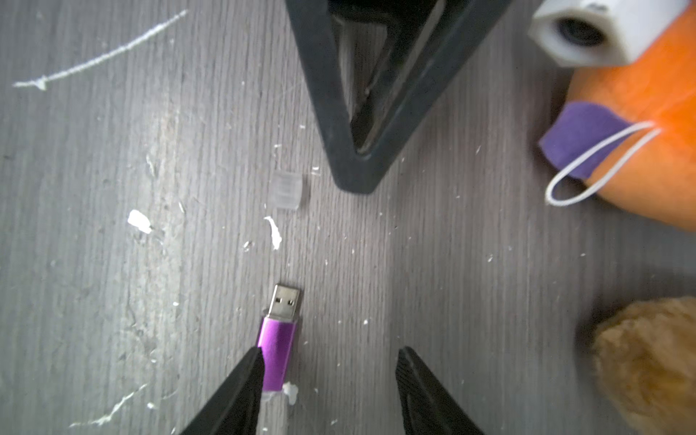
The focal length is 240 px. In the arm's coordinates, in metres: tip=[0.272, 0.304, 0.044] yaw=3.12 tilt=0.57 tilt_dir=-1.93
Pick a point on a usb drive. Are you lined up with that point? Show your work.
Usb drive: at (279, 323)
Spot straight below the gripper: (324, 329)
Gap right in the picture ~ -0.023 m
Gap up in the picture ~ 0.007 m
Picture right, in the arm's axes = (cos(yaw), sin(yaw)) = (cos(3.12), sin(3.12)) = (-1.000, 0.022)
Picture up, in the arm's axes = (-sin(yaw), cos(yaw)) = (-0.022, -1.000)
Move = gap right * picture right + gap up * picture up = -0.023 * (-1.000, 0.022) + 0.007 * (-0.022, -1.000) = (0.023, -0.008) m
Goal = tip + move = (0.272, 0.304) + (0.023, -0.008) = (0.295, 0.296) m
Distance to move = sqrt(0.023**2 + (-0.008)**2) = 0.024 m
Lined up (within 0.02 m)? 0.024 >= 0.02, so no
